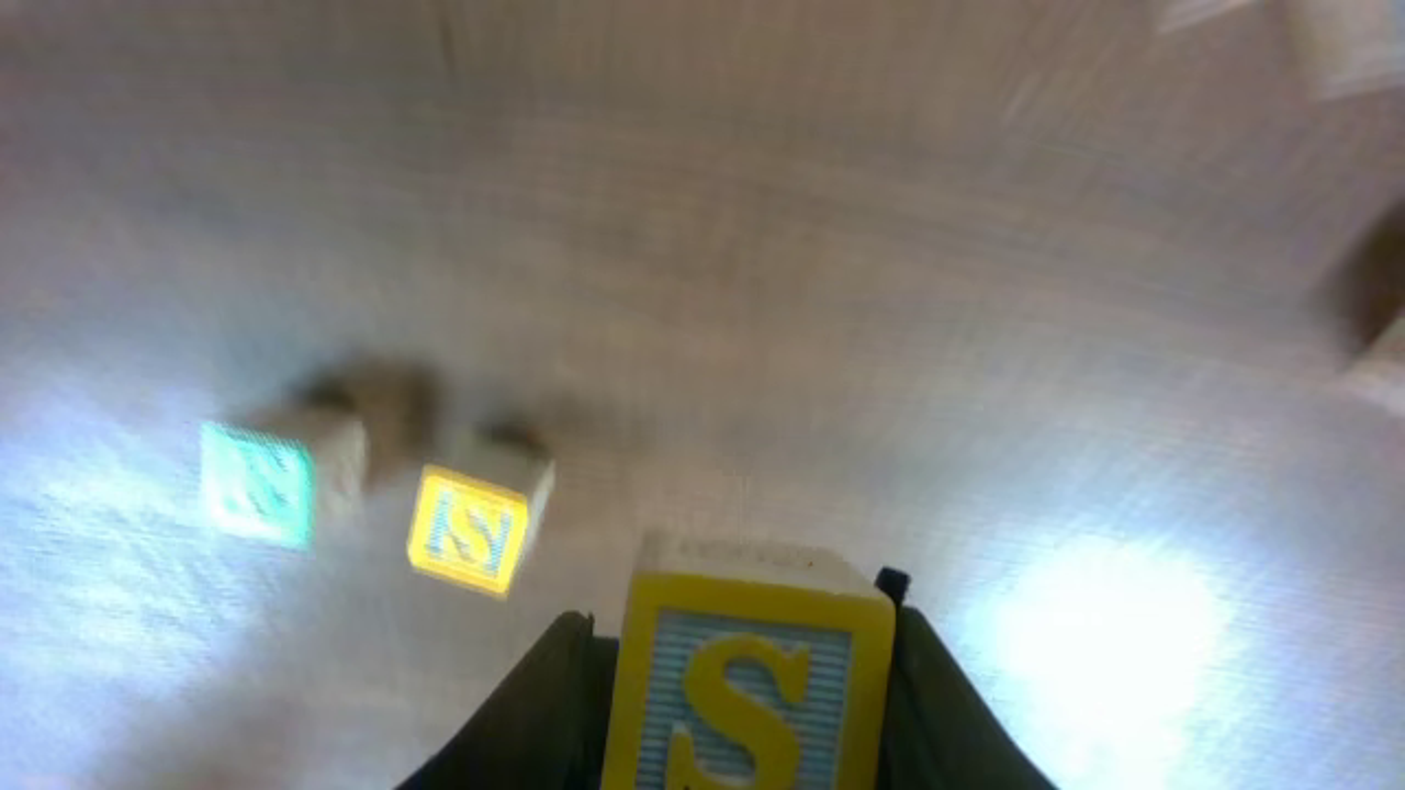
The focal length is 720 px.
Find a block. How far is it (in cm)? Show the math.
Position in the image: (758, 622)
Endpoints: (620, 657), (885, 691)
Size in the image = √((885 - 620)² + (691 - 657)²) = 267 px
Actual size ≈ 2.9 cm
Distance = focal length × actual size / size in the image = 720 × 2.9 / 267 = 7.8 cm
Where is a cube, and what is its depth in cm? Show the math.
Position in the image: (479, 503)
Endpoints: (455, 583), (499, 442)
Size in the image = √((499 - 455)² + (583 - 442)²) = 148 px
Actual size ≈ 4.3 cm
Distance = focal length × actual size / size in the image = 720 × 4.3 / 148 = 20.9 cm
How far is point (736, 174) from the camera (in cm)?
19.7
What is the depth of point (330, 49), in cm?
19.4
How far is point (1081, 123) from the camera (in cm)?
18.9
